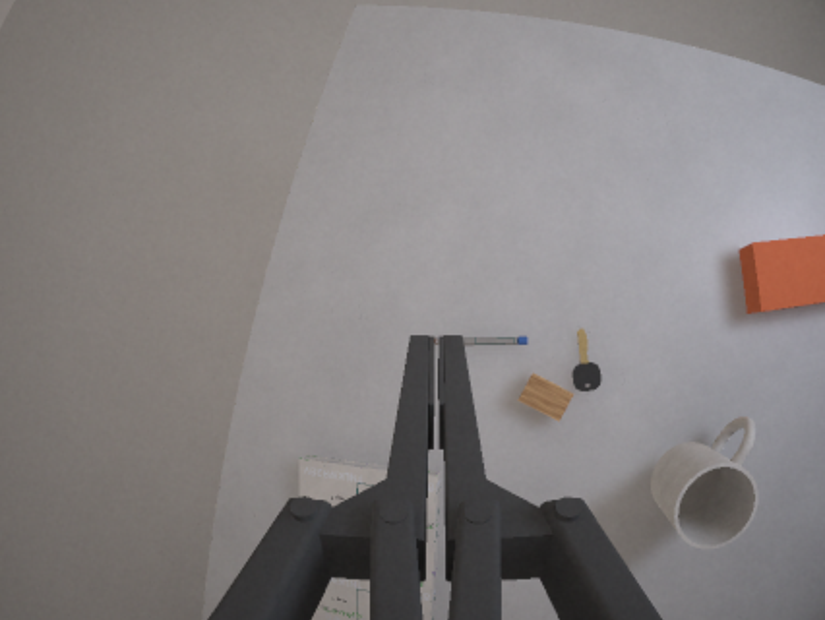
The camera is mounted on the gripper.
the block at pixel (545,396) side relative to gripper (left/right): Right.
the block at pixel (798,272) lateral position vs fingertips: 0.316 metres to the right.
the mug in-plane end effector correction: 0.249 metres to the right, 0.247 metres down.
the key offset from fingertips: 0.129 metres to the right, 0.157 metres down, 0.223 metres forward.
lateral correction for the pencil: 0.050 metres to the right.
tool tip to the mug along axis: 0.137 metres.
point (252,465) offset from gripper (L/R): 0.190 metres to the left.
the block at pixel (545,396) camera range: 0.387 metres.
